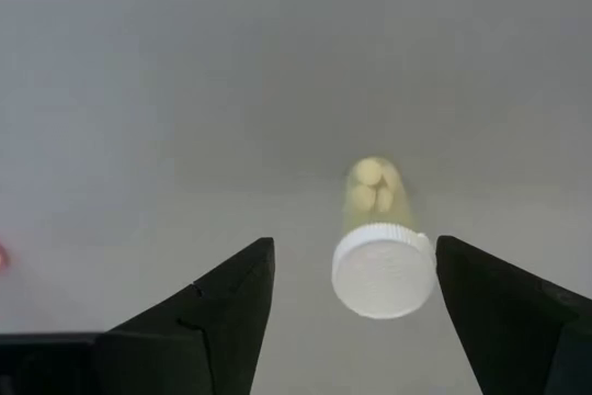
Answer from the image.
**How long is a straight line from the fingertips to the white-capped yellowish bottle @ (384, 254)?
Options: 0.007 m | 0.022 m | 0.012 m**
0.022 m

